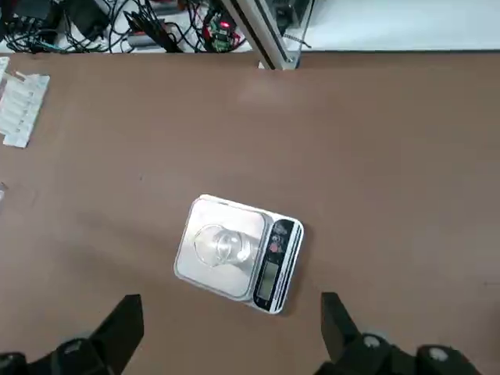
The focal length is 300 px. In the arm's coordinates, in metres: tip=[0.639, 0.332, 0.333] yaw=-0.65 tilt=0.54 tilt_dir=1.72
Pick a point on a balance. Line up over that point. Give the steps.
Balance: pixel (237, 255)
Going straight down, the gripper lands at: (334, 276)
Gap right in the picture ≈ -0.142 m
Gap up in the picture ≈ 0.031 m
Picture right, in the arm's axes = (cos(yaw), sin(yaw)) = (cos(-0.65), sin(-0.65)) = (0.796, -0.605)
Picture up, in the arm's axes = (-sin(yaw), cos(yaw)) = (0.605, 0.796)
Move = gap right × picture right + gap up × picture up = -0.142 × (0.796, -0.605) + 0.031 × (0.605, 0.796) = (-0.094, 0.111) m
Target = tip + move = (0.639, 0.332) + (-0.094, 0.111) = (0.545, 0.443) m
Length of the move = √((-0.094)² + 0.111²) = 0.145 m
Lined up before moving (within 0.02 m)? 0.145 ≥ 0.02, so no
